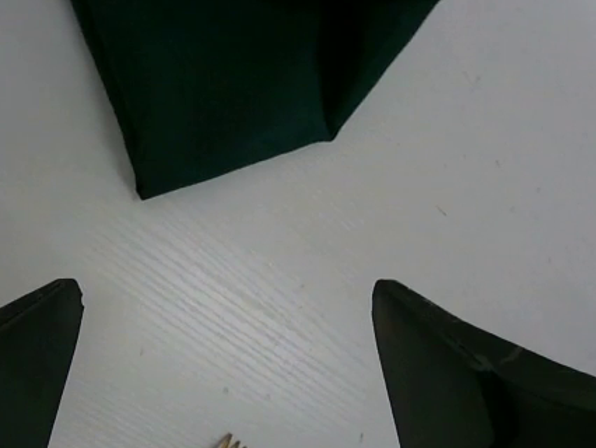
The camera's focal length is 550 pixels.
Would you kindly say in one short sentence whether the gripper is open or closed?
The gripper is open.
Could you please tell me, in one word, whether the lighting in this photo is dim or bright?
Dim
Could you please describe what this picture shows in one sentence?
A dark green piece of fabric lies on a pale surface at the top of the view, with two dark gripper fingers at the lower left and right edges.
Order the cloth located at column 238, row 27 and the spot at pixel column 535, row 381 by distance to the camera: which is closest? Reply in plain English.
The spot at pixel column 535, row 381 is nearer.
Depth to the spot at pixel column 537, row 405, please. I need it in mm. A rough figure will do. Reply in plain English.
69 millimetres or so.
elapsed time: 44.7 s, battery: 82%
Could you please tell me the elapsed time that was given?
44.7 seconds
What's the distance from my viewpoint to the spot at pixel column 433, row 62? I need it in mm. A rough figure will do. Reply in plain English.
The depth is 361 millimetres.
Work out which of the spot at pixel column 27, row 74 and the spot at pixel column 255, row 174 is closer to the camera. Reply in plain English.
That would be the spot at pixel column 27, row 74.
